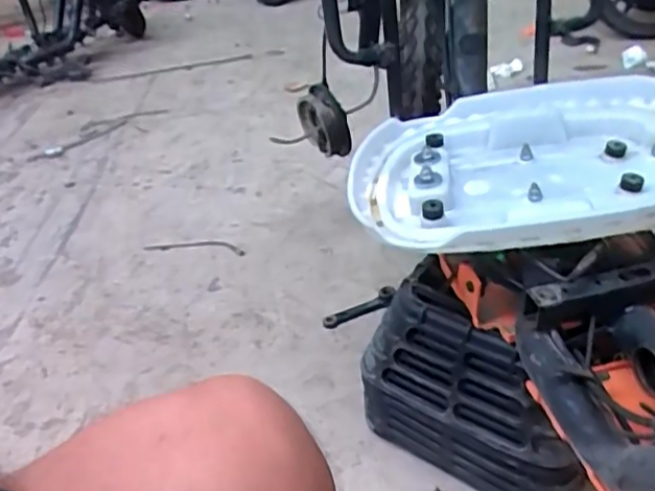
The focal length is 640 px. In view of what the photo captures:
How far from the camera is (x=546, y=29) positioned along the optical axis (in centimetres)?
81.3

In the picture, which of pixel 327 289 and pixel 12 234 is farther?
pixel 12 234

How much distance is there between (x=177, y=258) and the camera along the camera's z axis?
111.1 centimetres

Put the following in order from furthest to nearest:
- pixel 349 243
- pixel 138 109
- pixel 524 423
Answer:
1. pixel 138 109
2. pixel 349 243
3. pixel 524 423

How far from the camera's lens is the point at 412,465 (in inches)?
29.95

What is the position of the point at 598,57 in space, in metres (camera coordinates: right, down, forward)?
(0.773, -0.536, 1.798)

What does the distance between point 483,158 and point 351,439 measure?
14.90 inches

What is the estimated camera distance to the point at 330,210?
1.207 m

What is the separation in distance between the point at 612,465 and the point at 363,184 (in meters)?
0.356

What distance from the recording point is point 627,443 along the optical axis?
0.406 m

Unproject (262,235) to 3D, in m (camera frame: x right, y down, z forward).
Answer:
(-0.117, -0.018, 1.157)

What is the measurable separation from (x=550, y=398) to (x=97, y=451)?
1.186 ft

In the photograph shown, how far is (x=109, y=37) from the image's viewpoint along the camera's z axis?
159.7 centimetres

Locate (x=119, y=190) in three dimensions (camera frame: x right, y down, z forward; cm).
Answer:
(-40.5, -10.7, 125.6)

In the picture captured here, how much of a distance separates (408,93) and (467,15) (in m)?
0.148

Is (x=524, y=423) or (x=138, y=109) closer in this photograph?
(x=524, y=423)

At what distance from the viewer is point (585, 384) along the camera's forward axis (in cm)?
48.0

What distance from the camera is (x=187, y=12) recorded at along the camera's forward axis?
1.574 m

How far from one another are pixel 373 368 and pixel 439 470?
15.5 centimetres

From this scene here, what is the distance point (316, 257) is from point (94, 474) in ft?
2.776

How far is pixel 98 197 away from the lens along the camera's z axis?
49.51 inches

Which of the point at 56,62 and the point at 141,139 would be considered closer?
the point at 141,139

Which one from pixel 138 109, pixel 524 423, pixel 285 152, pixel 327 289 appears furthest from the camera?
pixel 138 109
